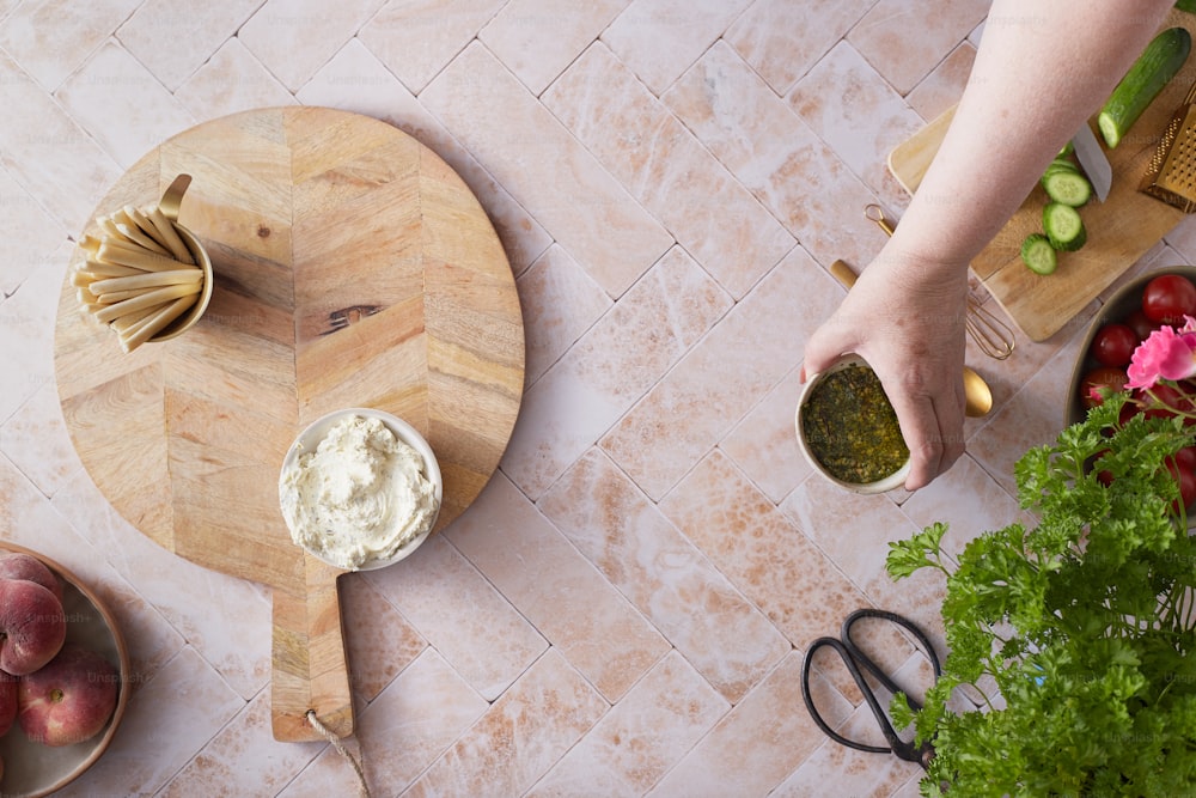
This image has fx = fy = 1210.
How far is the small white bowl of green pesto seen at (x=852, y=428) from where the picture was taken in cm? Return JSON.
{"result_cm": 79.9}
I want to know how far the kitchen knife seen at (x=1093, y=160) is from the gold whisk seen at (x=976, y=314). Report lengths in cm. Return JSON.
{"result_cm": 12.6}
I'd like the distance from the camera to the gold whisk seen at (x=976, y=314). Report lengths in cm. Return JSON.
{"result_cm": 85.1}
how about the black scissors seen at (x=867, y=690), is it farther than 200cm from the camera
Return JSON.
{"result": false}
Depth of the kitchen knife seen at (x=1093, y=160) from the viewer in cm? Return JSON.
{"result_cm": 79.8}
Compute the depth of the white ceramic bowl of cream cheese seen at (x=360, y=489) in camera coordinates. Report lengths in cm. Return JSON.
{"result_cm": 79.3}
